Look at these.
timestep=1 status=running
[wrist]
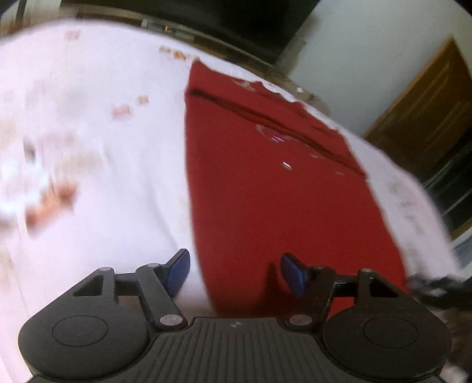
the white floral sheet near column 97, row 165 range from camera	161 millimeters.
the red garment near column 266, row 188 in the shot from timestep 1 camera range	253 millimeters.
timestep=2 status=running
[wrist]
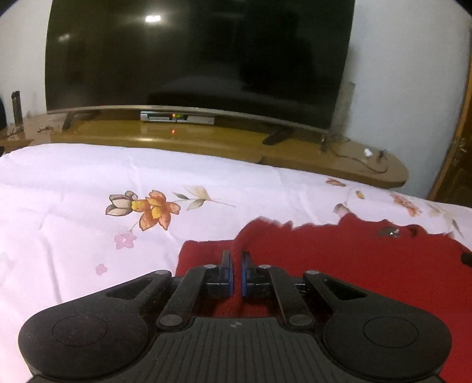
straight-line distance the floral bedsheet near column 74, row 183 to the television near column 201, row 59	554 millimeters.
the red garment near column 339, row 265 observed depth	156 millimeters.
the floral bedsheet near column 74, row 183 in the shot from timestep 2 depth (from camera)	204 millimeters.
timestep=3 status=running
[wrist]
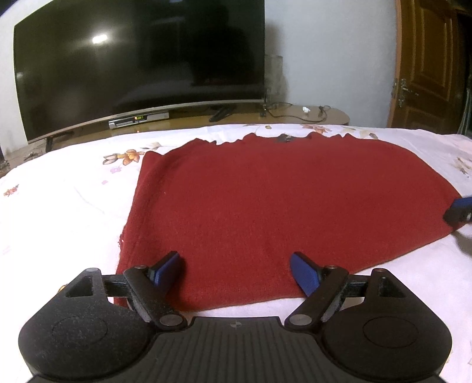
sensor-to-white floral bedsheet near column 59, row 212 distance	200 millimeters.
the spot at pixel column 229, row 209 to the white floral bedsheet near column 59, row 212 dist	208 millimeters.
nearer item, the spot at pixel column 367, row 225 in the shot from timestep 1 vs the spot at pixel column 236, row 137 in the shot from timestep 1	The spot at pixel column 236, row 137 in the shot from timestep 1.
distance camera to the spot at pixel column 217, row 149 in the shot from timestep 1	257 millimeters.
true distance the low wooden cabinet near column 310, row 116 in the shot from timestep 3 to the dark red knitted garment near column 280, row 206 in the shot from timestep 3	805 millimeters.
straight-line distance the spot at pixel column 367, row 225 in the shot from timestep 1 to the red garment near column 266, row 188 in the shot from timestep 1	234 millimeters.
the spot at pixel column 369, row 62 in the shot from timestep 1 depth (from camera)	1023 millimeters.
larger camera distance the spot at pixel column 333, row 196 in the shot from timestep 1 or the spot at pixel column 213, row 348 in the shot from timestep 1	The spot at pixel column 333, row 196 in the shot from timestep 1.
